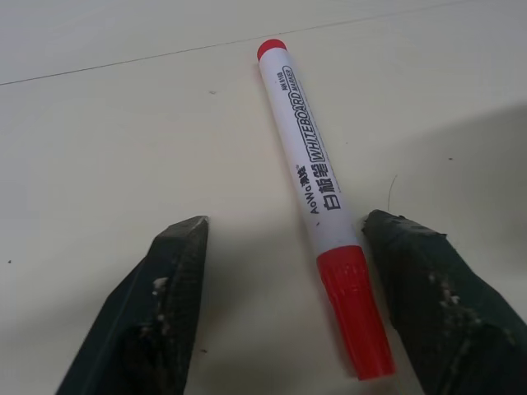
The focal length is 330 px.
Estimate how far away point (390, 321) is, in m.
0.086
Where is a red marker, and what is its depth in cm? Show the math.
Pixel: (321, 206)
Edges: (302, 215), (345, 203)
Size in the image = √((345 − 302)² + (215 − 203)²) = 45 px
Physical size ≈ 1.3 cm
Depth = focal length × physical size / size in the image = 330 × 1.3 / 45 = 9.5 cm
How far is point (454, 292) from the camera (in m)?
0.062
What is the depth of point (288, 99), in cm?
11.8
